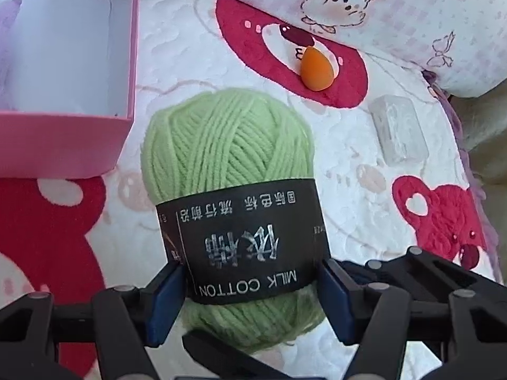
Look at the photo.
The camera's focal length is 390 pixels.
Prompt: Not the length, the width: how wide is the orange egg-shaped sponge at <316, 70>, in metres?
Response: 0.046 m

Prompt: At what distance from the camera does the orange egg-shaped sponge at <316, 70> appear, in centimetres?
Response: 44.0 cm

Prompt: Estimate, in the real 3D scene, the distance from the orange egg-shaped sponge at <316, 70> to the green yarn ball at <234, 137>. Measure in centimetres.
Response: 33.0 cm

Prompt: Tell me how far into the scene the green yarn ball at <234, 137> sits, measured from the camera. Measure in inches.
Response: 5.5 in

